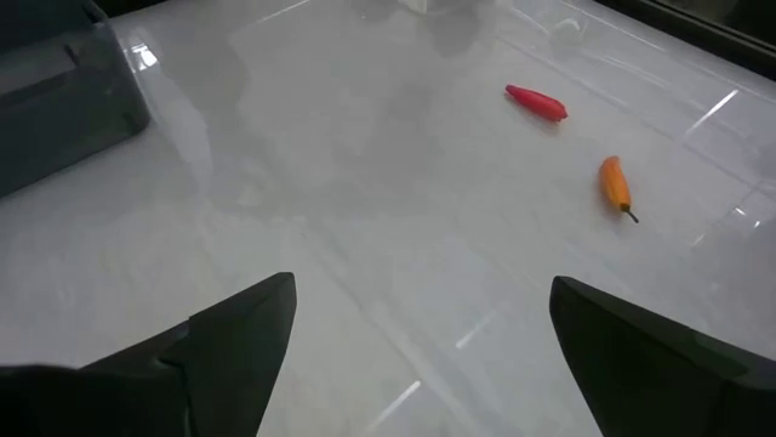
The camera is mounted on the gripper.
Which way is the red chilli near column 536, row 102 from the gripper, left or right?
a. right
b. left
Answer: a
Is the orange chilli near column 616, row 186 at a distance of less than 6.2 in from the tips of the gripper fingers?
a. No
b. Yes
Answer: a
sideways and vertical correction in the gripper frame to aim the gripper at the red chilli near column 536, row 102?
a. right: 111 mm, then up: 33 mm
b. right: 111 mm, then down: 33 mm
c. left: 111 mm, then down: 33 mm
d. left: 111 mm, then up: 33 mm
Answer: a
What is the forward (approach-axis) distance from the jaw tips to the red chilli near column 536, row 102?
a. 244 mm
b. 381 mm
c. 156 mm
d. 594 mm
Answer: a
